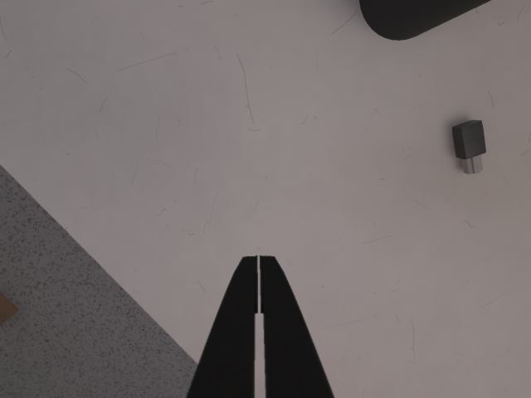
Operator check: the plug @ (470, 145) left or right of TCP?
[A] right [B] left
[A]
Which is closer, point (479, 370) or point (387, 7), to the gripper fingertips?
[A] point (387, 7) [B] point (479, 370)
[A]
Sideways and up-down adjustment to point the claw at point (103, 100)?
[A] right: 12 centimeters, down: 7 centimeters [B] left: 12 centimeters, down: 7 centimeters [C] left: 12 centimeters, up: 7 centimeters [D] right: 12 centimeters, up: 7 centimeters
[C]
